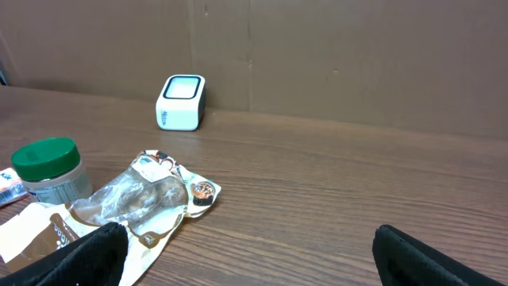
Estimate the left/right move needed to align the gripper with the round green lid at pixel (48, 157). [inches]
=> left 10
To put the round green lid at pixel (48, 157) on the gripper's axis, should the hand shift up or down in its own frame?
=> down
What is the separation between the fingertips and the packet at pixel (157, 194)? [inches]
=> 10
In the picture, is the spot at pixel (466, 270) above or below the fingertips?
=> Below
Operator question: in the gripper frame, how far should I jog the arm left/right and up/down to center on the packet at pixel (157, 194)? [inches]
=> left 5, down 5
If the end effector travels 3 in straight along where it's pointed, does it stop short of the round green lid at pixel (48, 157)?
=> Yep
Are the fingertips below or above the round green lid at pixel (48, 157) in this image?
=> Below
